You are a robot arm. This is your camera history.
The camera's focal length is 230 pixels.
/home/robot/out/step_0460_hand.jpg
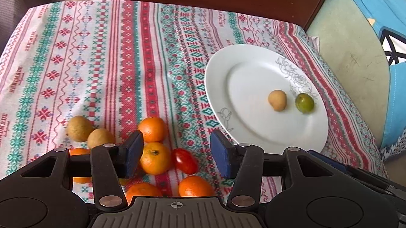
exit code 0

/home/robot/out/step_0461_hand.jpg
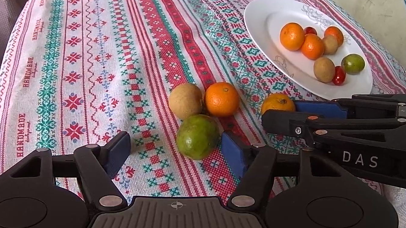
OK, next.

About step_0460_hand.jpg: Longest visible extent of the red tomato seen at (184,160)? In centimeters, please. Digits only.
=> 3.0
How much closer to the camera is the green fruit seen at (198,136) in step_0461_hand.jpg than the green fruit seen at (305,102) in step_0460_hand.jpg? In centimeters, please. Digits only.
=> 14.3
